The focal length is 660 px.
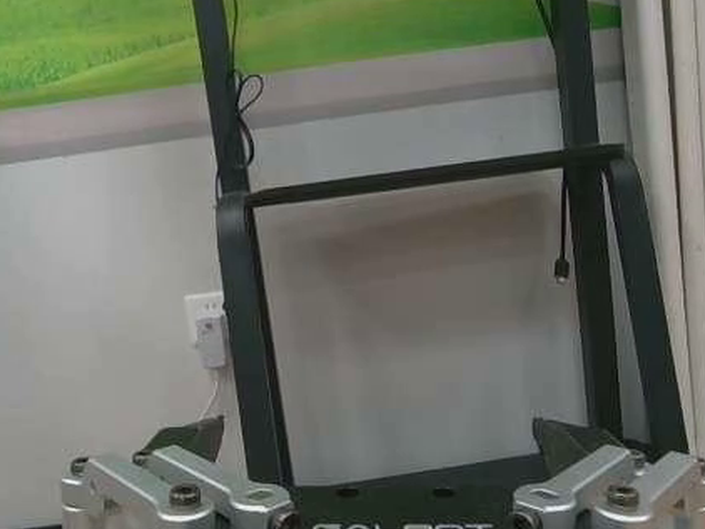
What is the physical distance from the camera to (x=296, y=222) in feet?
3.56

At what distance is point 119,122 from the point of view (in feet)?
3.47

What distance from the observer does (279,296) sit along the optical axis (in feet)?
3.60

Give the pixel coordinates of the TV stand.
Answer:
(410, 494)

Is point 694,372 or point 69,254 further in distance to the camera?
point 69,254

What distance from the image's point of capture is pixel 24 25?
1.03 m

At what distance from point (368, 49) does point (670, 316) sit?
2.051 ft

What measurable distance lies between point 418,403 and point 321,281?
0.887 ft

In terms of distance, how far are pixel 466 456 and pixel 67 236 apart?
775 millimetres

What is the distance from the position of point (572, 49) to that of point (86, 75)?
2.464 ft

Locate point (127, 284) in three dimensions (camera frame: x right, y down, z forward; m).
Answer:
(-0.375, 0.034, 1.088)

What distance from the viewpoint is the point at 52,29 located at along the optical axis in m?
1.04

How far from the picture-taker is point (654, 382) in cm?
83.4

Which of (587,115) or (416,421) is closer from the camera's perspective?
(587,115)

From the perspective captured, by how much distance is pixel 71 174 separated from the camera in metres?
1.06

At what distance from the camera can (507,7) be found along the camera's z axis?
41.70 inches

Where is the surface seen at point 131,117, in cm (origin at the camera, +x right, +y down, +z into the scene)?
(-35.7, -23.8, 105.7)
